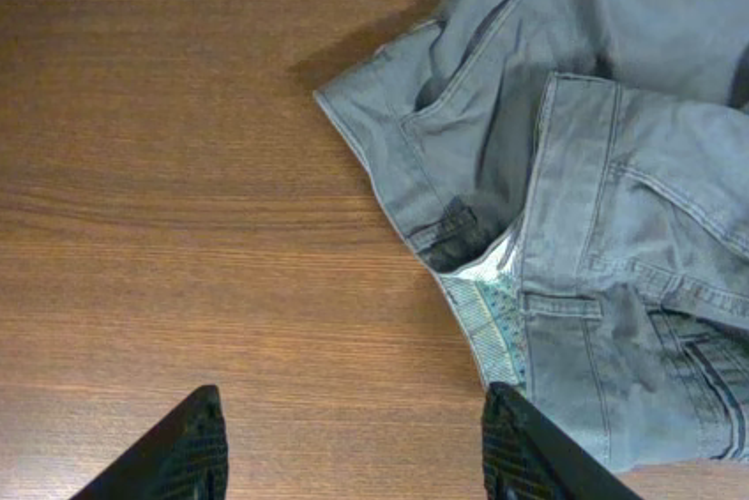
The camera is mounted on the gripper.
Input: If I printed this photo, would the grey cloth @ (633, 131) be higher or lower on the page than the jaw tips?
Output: higher
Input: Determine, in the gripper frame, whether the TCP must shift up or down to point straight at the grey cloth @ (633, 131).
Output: down
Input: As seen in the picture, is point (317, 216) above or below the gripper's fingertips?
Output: above
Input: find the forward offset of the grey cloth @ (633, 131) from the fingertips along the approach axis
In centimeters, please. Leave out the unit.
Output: 23.1
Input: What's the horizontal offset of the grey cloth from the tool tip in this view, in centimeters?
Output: right 15.1
